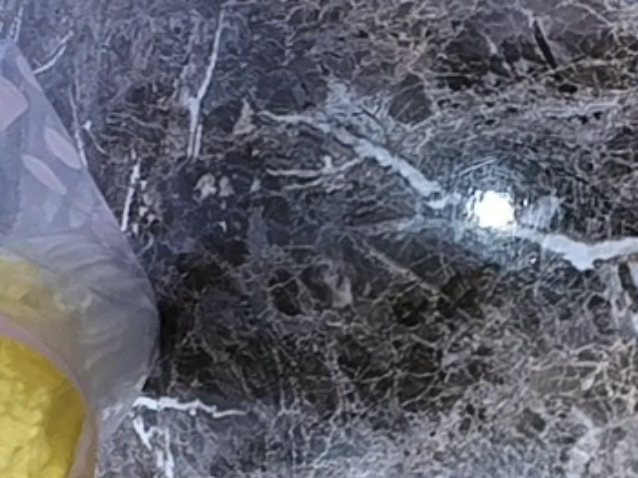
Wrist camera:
Guess how far pixel (602, 344) is from the lens. (in metres)

Approximately 0.149 m.

Guess how far pixel (220, 386) is from the lens. (in metres)

Approximately 0.257 m.

Guess how far pixel (628, 28) is from the lens. (in metres)

Approximately 0.147 m.

